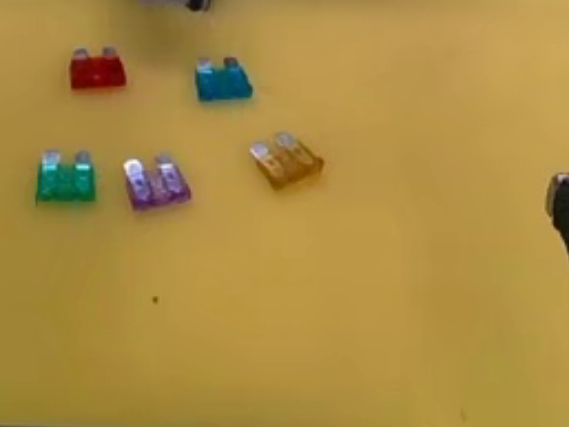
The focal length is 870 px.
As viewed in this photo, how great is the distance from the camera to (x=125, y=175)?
0.284 m

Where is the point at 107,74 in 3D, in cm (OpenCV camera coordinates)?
(-6.3, -5.0, 30.3)

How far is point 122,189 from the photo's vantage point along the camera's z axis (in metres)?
0.281

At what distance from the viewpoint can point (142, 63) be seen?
31.4 cm

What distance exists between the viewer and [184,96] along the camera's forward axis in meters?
0.308

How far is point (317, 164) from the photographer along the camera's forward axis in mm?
296

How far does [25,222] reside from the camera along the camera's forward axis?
0.878 feet

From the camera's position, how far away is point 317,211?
0.289 m

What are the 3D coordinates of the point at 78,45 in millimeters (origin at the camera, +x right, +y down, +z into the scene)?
(-77, -62, 314)

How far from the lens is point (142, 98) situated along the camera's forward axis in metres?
0.305

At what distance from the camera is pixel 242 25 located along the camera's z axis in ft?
1.095

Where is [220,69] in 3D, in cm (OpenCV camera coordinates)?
(-2.3, -5.2, 31.0)
